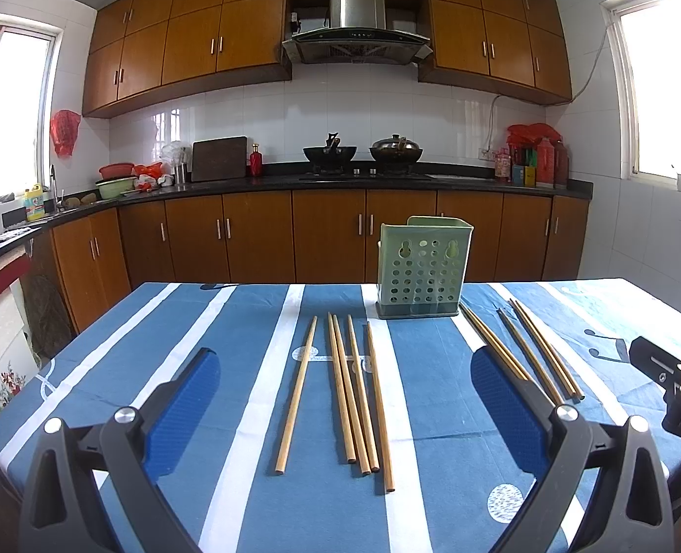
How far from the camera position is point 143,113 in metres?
1.782

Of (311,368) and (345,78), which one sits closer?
(311,368)

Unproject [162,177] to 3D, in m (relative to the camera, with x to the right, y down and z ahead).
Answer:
(-1.309, -0.713, 1.860)

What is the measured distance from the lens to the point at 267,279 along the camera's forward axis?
1.656m

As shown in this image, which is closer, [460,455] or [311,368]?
[460,455]

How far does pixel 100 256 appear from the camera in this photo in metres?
1.345

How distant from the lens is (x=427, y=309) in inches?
17.65

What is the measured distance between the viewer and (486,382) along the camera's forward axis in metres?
0.099

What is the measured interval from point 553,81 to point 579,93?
21.9cm

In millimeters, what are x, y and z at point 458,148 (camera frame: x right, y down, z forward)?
(845, -917, 1922)

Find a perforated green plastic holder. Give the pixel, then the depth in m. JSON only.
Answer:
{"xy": [425, 269], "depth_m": 0.420}

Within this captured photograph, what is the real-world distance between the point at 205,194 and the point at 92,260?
2.551 feet

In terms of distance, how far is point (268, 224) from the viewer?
5.065ft

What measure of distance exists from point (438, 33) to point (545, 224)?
1.359 metres

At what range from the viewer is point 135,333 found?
38.4cm

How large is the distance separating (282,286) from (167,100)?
7.122 feet

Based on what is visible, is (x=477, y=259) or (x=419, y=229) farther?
(x=477, y=259)

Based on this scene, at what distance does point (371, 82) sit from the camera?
1.769m
